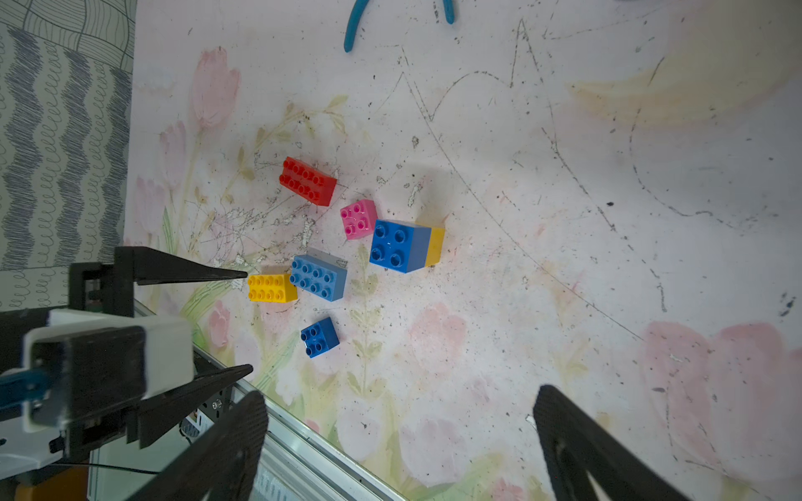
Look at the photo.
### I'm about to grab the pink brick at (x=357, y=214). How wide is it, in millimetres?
37 millimetres.

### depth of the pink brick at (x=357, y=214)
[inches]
11.2 inches.

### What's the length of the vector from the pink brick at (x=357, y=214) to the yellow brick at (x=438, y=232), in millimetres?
86 millimetres.

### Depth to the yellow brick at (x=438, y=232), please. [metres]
0.251 metres.

